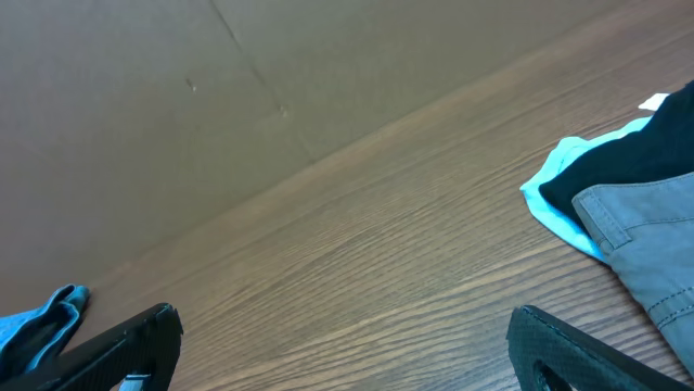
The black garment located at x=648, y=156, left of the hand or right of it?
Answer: Right, I think.
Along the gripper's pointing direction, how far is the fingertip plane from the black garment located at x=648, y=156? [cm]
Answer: 19.3 centimeters in the pointing direction.
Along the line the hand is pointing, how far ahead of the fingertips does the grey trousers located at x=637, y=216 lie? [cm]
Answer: It's 14.0 centimeters.
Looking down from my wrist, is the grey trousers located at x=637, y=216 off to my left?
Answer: no
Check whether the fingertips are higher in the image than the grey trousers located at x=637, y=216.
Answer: No.
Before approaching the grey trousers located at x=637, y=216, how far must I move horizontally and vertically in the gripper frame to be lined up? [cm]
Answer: You'd move 20.0 centimeters right and 4.2 centimeters down.
